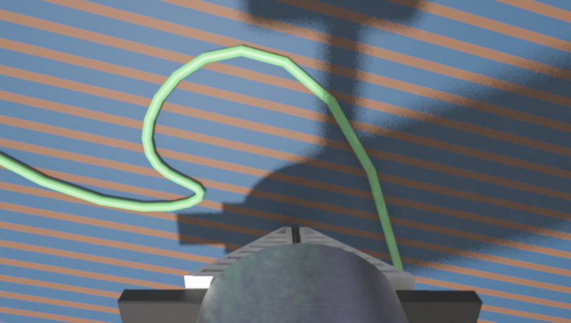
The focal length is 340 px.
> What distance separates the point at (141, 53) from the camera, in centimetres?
~12.4 centimetres
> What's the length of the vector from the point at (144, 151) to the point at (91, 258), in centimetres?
~5.8 centimetres
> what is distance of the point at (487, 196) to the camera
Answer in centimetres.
~15.2 centimetres
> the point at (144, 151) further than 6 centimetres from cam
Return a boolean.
true
